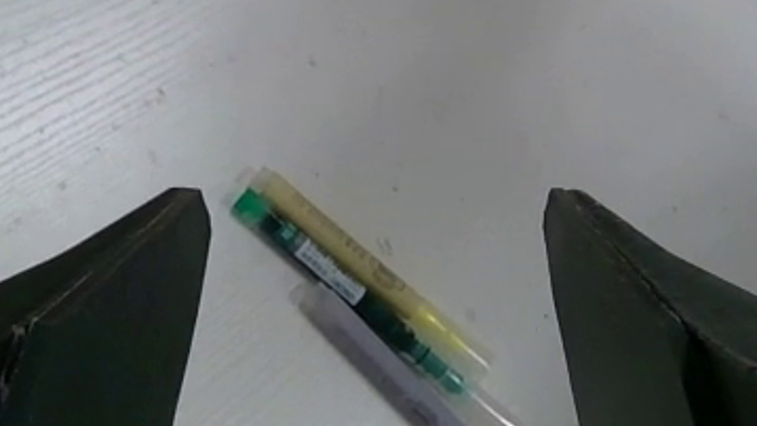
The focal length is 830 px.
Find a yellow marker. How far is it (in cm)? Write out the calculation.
Location: (285, 199)
Endpoints: (260, 174), (482, 372)
Apparent size = √((482 − 260)² + (372 − 174)²) = 297 px
Physical size ≈ 11.8 cm
Distance = focal length × physical size / apparent size = 830 × 11.8 / 297 = 33.0 cm
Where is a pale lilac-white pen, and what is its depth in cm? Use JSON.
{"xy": [327, 313], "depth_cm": 30.3}
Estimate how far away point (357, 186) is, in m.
0.336
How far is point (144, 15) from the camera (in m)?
0.319
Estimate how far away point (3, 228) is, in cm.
26.1
